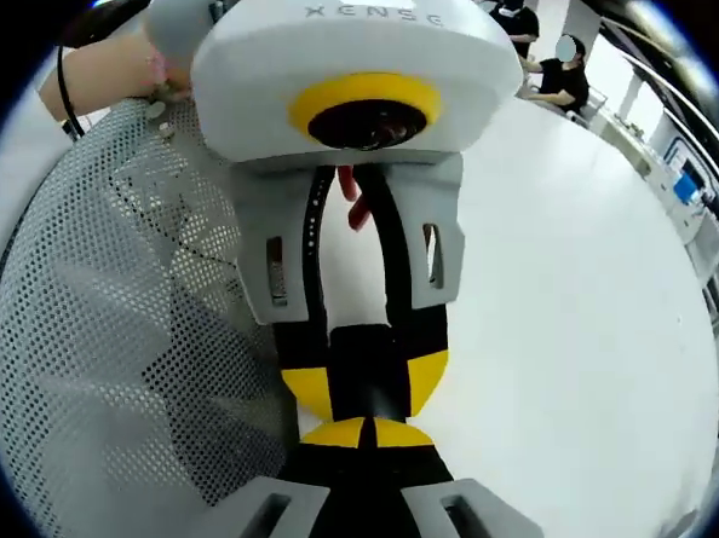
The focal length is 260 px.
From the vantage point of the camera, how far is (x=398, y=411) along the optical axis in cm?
11.4

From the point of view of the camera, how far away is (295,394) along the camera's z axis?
4.25 inches

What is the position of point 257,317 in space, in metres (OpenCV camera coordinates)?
(-0.042, 0.019, 0.098)

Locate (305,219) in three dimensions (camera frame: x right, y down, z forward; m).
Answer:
(-0.020, -0.018, 0.092)

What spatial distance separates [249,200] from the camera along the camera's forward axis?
84mm

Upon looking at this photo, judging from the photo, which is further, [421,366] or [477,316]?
[477,316]

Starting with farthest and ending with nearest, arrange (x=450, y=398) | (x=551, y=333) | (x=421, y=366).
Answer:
(x=551, y=333) > (x=450, y=398) > (x=421, y=366)

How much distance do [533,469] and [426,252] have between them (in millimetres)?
173

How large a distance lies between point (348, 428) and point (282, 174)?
0.327 ft

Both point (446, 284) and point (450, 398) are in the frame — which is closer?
point (446, 284)

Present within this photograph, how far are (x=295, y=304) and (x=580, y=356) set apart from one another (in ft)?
0.75

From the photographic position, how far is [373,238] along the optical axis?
0.20 m

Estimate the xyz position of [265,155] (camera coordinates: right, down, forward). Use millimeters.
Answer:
(-26, -32, 62)

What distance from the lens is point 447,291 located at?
0.10 metres

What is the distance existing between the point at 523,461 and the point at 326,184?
206mm

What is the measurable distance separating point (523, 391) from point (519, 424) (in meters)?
0.03

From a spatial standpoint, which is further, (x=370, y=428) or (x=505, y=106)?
(x=505, y=106)

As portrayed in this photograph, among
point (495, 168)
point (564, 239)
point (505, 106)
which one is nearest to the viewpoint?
point (564, 239)

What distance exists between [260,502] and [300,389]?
6.9 centimetres

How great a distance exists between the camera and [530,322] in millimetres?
166

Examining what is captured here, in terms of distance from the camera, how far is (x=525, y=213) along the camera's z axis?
23.1cm

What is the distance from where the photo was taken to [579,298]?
0.18 meters

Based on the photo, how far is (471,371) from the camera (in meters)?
0.15
